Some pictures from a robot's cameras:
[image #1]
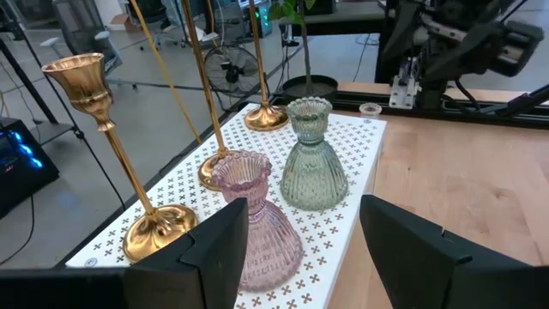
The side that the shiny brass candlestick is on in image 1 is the left.
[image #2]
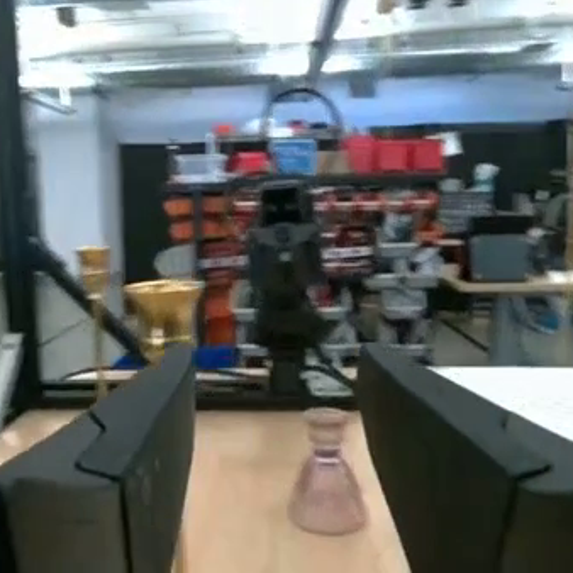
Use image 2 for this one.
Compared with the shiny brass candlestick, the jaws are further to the right in the image.
